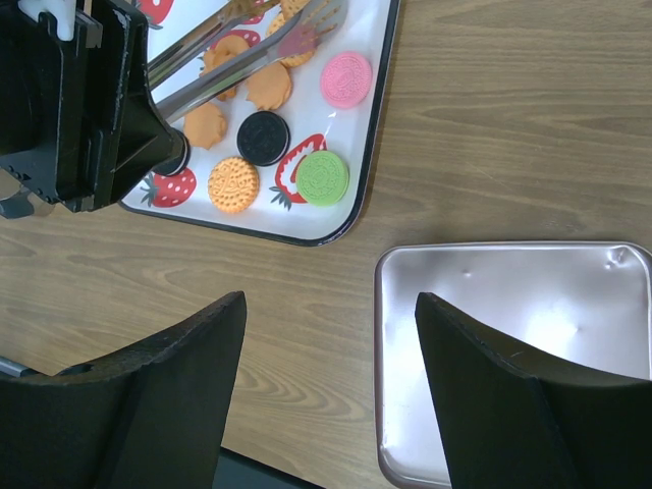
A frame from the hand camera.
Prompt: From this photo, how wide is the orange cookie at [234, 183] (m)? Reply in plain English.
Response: The orange cookie at [234, 183] is roughly 0.048 m across.

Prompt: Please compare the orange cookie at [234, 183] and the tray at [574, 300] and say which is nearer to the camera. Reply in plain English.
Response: Of the tray at [574, 300] and the orange cookie at [234, 183], the one nearer the lens is the tray.

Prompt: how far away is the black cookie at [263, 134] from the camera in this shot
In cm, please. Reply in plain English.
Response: In camera coordinates, the black cookie at [263, 134] has a depth of 33.7 cm.

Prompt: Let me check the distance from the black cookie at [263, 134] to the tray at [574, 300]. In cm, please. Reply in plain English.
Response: The Euclidean distance from the black cookie at [263, 134] to the tray at [574, 300] measures 26.8 cm.

